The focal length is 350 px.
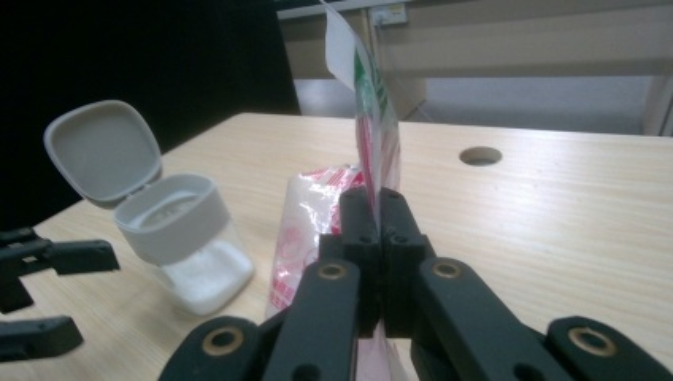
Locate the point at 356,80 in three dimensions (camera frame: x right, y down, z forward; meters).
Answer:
(0.006, -0.034, 0.106)

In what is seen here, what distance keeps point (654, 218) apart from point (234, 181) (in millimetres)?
471

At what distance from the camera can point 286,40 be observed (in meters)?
1.968

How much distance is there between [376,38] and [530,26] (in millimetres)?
668

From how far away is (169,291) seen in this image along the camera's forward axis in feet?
0.970

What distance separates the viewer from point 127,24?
82.4cm

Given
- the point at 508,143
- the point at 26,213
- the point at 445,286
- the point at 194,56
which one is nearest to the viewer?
the point at 445,286

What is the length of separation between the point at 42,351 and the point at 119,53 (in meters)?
0.839

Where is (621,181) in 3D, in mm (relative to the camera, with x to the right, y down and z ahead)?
(281, -9, 336)

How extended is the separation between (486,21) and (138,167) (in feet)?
4.958

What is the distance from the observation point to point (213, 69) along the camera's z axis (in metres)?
1.053

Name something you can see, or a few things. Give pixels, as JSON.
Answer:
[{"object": "thin bag film", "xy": [370, 96]}]

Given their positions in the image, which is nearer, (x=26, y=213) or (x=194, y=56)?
(x=26, y=213)

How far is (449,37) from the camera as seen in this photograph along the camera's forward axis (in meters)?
1.511

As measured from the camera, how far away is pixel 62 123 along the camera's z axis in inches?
10.13

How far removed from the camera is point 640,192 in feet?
1.043

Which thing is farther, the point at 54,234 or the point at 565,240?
the point at 54,234

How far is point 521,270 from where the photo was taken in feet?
0.902
